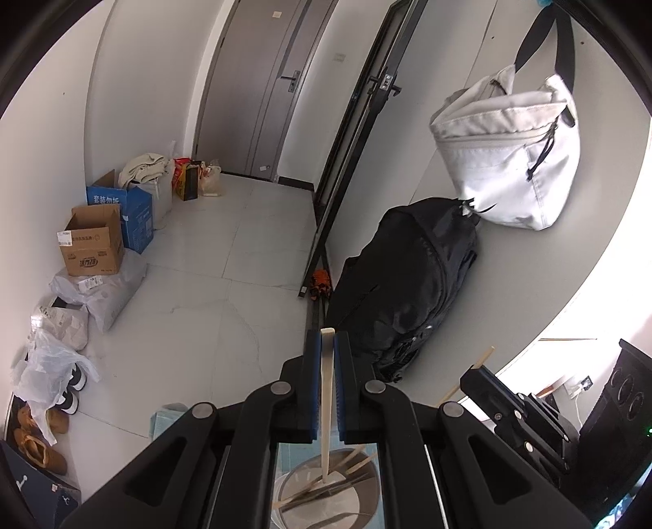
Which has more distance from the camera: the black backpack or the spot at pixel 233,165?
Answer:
spot at pixel 233,165
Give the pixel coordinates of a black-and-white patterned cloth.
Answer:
Black-and-white patterned cloth not found.
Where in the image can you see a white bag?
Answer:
514,163
